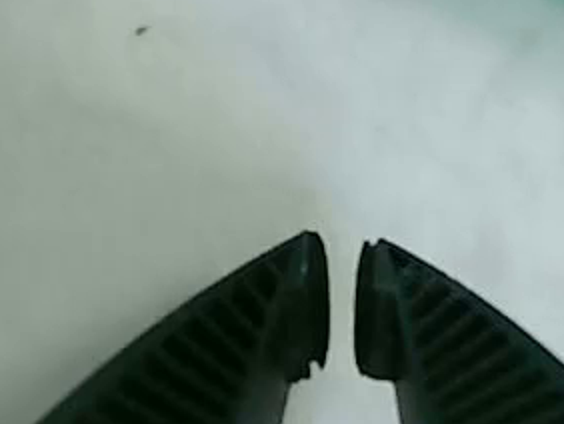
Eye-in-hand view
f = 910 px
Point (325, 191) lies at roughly seventeen centimetres from the camera.
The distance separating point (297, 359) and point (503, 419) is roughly four centimetres.
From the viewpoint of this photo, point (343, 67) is seventeen centimetres away.
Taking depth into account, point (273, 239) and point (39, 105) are five centimetres apart.
